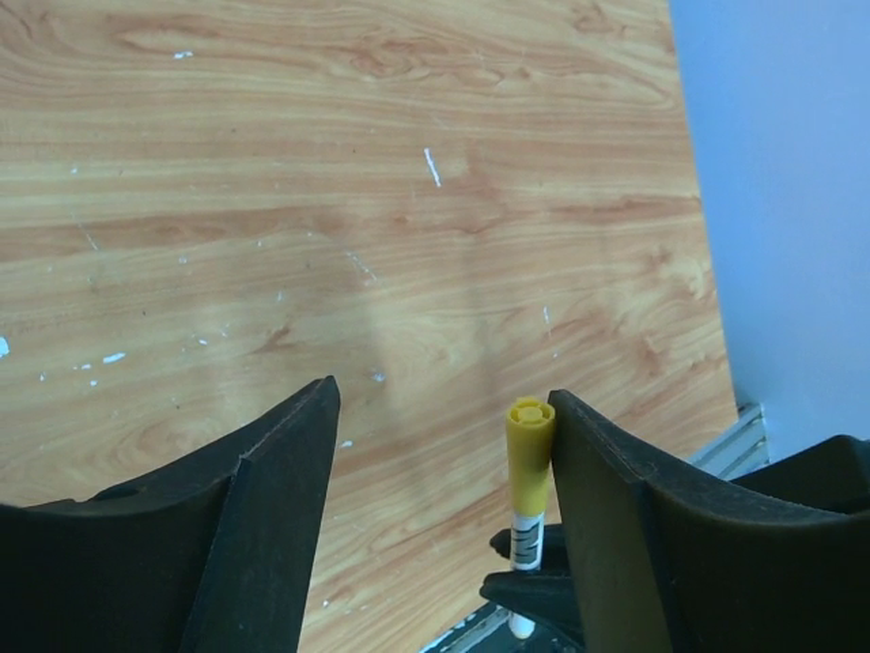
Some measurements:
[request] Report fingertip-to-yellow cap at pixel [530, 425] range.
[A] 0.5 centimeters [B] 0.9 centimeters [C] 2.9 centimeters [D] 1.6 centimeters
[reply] [C]
